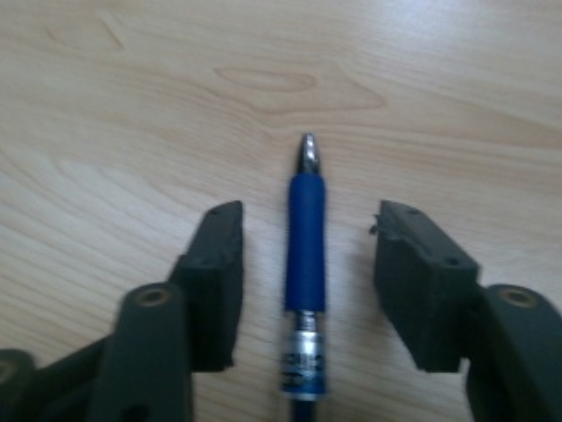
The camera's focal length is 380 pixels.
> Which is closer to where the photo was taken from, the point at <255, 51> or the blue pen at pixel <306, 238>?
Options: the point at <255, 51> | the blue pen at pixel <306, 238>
the blue pen at pixel <306, 238>
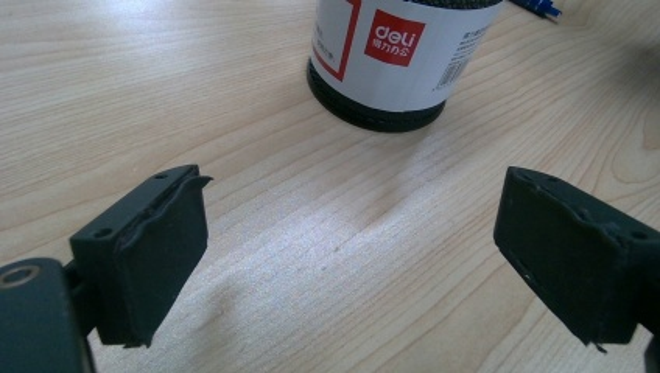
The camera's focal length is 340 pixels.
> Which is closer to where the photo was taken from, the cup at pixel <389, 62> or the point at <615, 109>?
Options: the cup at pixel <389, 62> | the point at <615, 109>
the cup at pixel <389, 62>
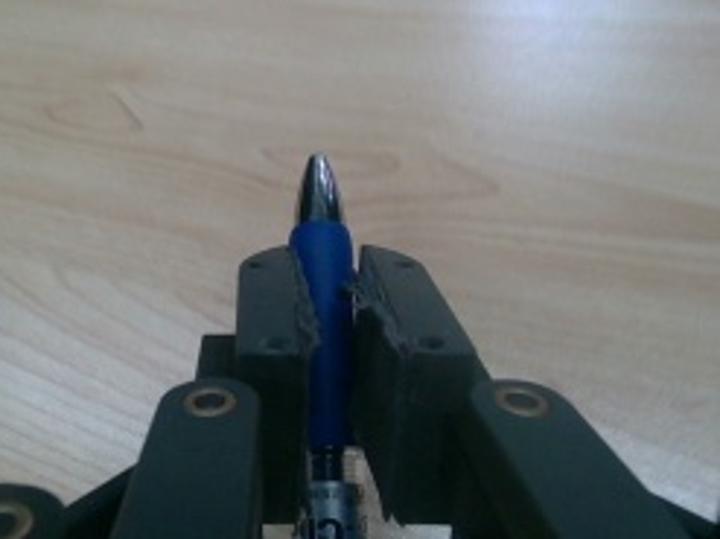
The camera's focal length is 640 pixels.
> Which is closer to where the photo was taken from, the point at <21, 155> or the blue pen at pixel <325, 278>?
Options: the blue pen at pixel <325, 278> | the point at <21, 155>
the blue pen at pixel <325, 278>
